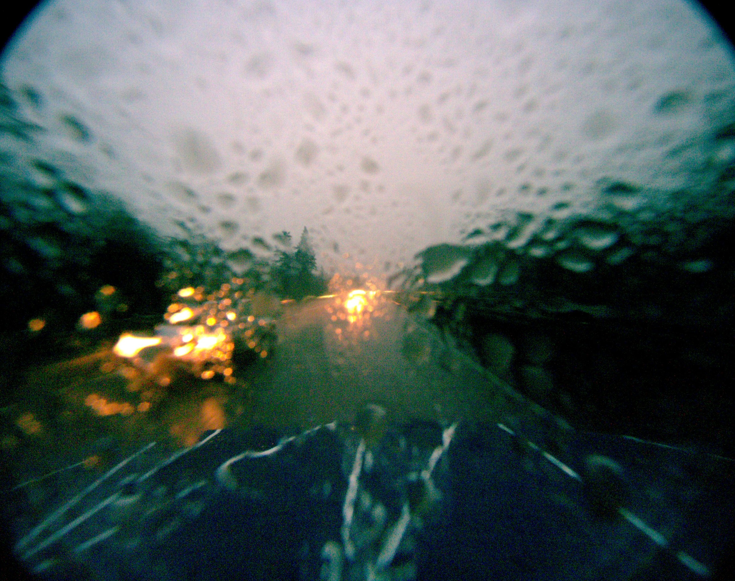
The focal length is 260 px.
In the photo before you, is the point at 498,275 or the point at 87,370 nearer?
the point at 87,370

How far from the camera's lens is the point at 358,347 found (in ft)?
21.7

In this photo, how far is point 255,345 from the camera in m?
6.44

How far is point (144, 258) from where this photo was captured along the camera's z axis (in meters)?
36.4

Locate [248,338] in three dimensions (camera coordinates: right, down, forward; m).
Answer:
(-2.82, 1.06, 6.03)

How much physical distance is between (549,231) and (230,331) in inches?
2107

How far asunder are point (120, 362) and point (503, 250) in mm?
60983

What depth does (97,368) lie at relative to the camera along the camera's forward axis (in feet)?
20.9

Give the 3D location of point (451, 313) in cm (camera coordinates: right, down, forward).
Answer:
(395, 96, 1233)

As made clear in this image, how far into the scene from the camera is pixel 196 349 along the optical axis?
15.7 feet

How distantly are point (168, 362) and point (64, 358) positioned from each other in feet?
20.5

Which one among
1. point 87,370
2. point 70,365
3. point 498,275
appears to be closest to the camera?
point 87,370

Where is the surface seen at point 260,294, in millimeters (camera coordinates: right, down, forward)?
(-21961, 186, 52156)

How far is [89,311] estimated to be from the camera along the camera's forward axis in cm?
2055

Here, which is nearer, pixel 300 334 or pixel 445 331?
pixel 300 334

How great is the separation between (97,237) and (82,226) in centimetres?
542

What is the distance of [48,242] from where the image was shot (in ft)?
73.5

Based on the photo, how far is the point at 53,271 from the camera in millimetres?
22704

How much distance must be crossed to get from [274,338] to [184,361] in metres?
3.12

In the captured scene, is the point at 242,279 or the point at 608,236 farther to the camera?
the point at 242,279

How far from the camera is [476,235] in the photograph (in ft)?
232

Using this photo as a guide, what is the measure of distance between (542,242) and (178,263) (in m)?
61.5

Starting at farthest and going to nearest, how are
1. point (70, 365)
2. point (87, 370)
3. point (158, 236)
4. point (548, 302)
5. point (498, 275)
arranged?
point (498, 275) → point (158, 236) → point (70, 365) → point (87, 370) → point (548, 302)
